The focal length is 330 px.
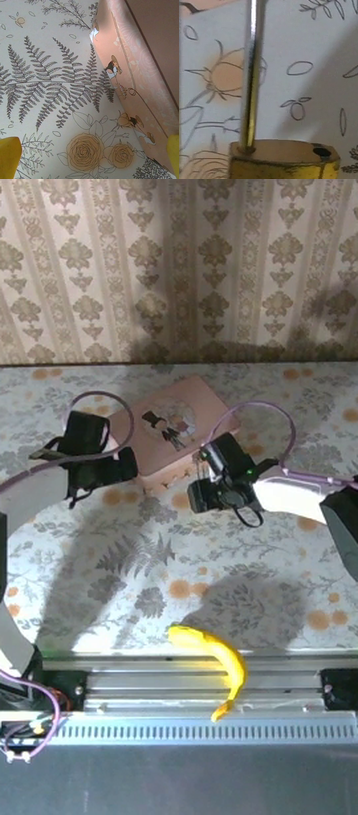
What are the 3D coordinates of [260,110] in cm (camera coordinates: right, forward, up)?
(-0.3, 10.7, -0.7)

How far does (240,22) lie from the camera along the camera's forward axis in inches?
4.37

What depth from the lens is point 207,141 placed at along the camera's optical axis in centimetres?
10.9

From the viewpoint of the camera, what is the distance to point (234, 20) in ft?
0.36

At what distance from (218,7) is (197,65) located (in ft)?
0.07

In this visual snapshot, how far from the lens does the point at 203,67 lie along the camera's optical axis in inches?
4.38

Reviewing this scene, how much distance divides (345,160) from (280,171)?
2.9 centimetres

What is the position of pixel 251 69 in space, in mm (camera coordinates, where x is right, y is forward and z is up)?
(-4, 78, 5)

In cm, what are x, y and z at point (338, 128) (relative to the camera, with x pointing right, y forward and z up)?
(2.2, 10.3, -1.2)

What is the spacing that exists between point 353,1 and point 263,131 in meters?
0.05

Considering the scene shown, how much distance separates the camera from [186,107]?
0.11 meters

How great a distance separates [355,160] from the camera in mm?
101

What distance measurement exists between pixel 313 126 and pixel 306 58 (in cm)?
2.2

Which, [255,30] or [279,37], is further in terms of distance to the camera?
[279,37]

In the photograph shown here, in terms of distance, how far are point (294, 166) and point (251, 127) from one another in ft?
0.05

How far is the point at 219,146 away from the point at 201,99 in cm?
1.7

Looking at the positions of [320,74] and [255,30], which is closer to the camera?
[255,30]

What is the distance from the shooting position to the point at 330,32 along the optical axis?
4.19 inches

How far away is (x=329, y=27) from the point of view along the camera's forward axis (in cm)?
10.7

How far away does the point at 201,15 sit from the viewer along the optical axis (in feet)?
0.37
